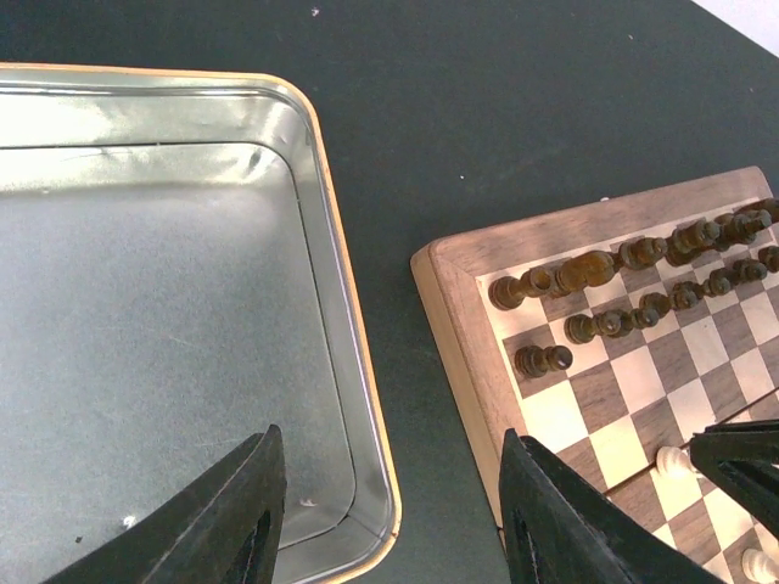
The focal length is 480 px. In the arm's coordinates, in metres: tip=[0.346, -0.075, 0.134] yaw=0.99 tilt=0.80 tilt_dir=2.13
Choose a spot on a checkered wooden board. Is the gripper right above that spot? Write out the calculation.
Checkered wooden board: pixel (685, 511)
Going straight down, the gripper lands at: (282, 438)
Error right in the image ~ 0.211 m
Error up in the image ~ -0.036 m
Image right, in the arm's axes = (cos(yaw), sin(yaw)) = (cos(0.99), sin(0.99)) = (0.549, 0.836)
Image up, in the arm's axes = (-sin(yaw), cos(yaw)) = (-0.836, 0.549)
Move = error right * image right + error up * image up = 0.211 * (0.549, 0.836) + (-0.036) * (-0.836, 0.549) = (0.146, 0.157) m
New position = tip + move = (0.346, -0.075) + (0.146, 0.157) = (0.492, 0.082) m
Distance to move = sqrt(0.146**2 + 0.157**2) = 0.214 m
Lined up (within 0.02 m)? 0.214 >= 0.02, so no
